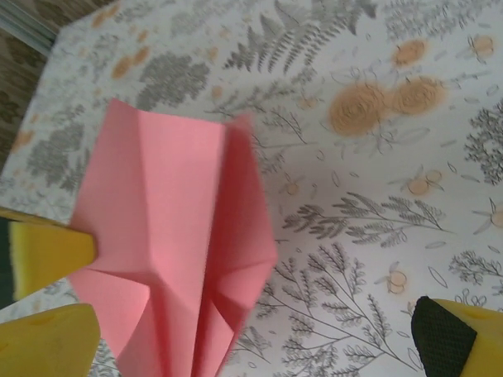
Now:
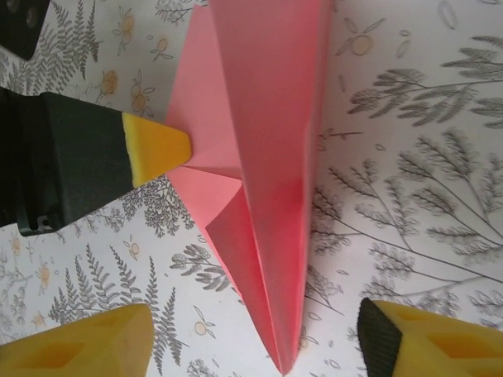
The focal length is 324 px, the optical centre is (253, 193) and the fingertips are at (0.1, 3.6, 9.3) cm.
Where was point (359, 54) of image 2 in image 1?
[291, 194]
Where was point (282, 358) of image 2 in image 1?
out of view
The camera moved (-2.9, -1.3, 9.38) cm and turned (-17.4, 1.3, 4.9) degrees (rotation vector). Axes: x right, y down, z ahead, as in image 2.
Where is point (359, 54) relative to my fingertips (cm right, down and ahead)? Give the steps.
In image 1: (291, 194)
Lens distortion: small
Corrected for the turn = (291, 194) rotated by (17.4, -1.3, -4.9) degrees = (281, 90)
Parallax in x = 281 - 359 = -78 px
Pixels from centre = 281 - 253 = 28 px
Depth = (focal length × move right - pixels from centre × move ahead) / parallax = (324 × (-2.9) - 28 × 9.38) / (-78) = (-939.6 - 262.64) / (-78) = -1202.24 / (-78) = 15.4 cm
Right of the camera = (x - centre x) × depth / focal length = (359 - 253) × 15.4 / 324 = 5.0 cm
Down from the camera = (y - centre y) × depth / focal length = (54 - 193) × 15.4 / 324 = -6.6 cm
Offset = (right, down, depth) - fingertips = (5.0, -6.6, 15.4) - (0.1, 3.6, 9.3) = (4.9, -10.2, 6.1) cm
Between the fingers? no
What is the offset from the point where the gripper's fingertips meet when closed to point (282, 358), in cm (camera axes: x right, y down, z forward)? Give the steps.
In image 1: out of view, so can't triangulate
Depth ≈ 15.7 cm
Right of the camera = (x - centre x) × depth / focal length = (282 - 253) × 15.7 / 324 = 1.4 cm
Down from the camera = (y - centre y) × depth / focal length = (358 - 193) × 15.7 / 324 = 8.0 cm
Offset = (right, down, depth) - fingertips = (1.4, 8.0, 15.7) - (0.1, 3.6, 9.3) = (1.3, 4.4, 6.4) cm
Between the fingers? no
